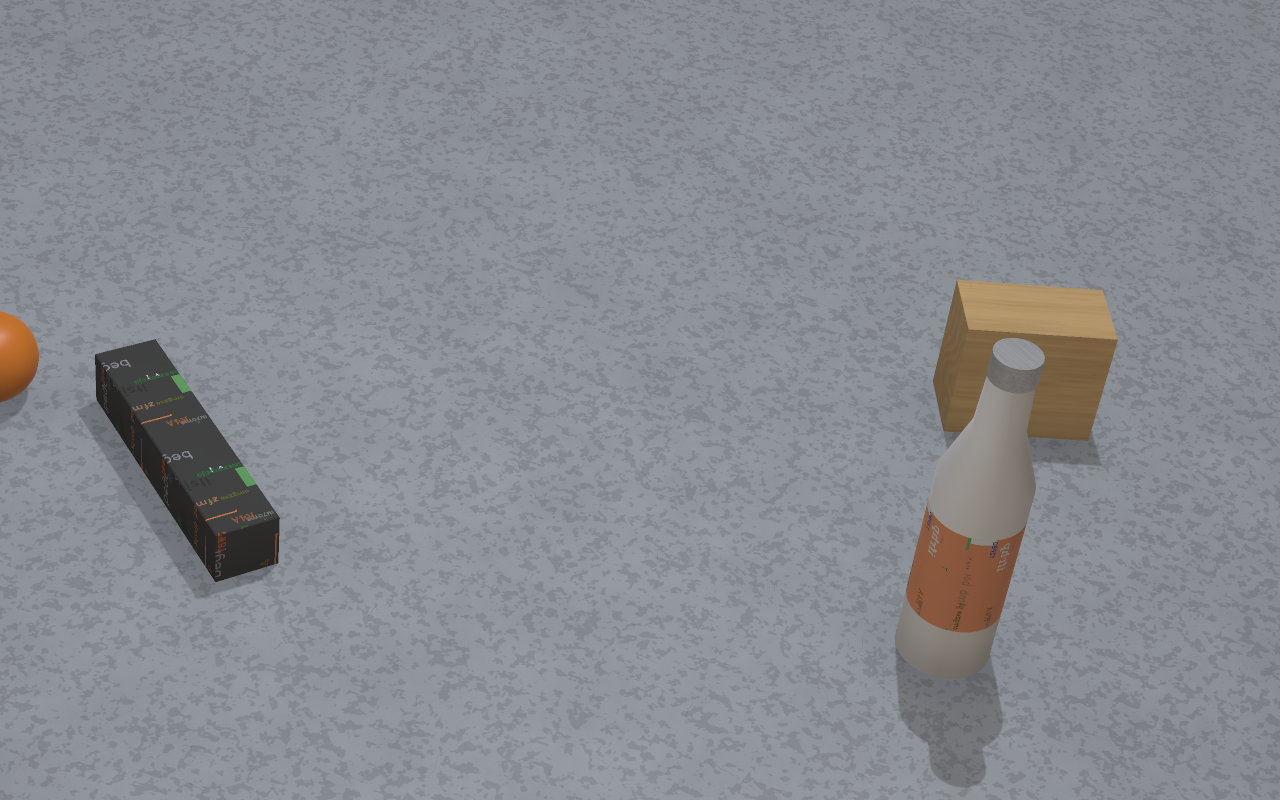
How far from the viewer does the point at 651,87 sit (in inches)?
79.71

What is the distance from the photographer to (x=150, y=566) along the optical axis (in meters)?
1.513

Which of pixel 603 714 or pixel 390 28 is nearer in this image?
pixel 603 714

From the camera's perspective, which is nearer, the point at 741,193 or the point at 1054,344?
the point at 1054,344

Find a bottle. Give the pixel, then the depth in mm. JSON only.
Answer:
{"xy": [973, 524], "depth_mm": 1438}

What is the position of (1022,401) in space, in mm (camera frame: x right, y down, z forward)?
(218, 1, 1400)

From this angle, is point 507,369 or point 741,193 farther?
point 741,193

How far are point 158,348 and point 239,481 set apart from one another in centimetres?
14.4

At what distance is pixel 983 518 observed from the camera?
1434mm

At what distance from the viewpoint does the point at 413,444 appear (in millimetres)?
1633

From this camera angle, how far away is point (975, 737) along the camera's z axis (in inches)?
58.19

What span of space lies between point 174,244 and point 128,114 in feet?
0.582

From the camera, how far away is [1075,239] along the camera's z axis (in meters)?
1.918

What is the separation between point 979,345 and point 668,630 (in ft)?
1.025

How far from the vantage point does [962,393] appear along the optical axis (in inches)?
66.45

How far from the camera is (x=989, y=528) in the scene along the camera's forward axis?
143.8 cm

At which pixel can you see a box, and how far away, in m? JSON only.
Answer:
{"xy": [187, 460], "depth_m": 1.534}

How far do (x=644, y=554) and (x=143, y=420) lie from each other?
1.083 ft

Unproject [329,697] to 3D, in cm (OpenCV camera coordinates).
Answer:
(-18.3, 17.5, 144.3)
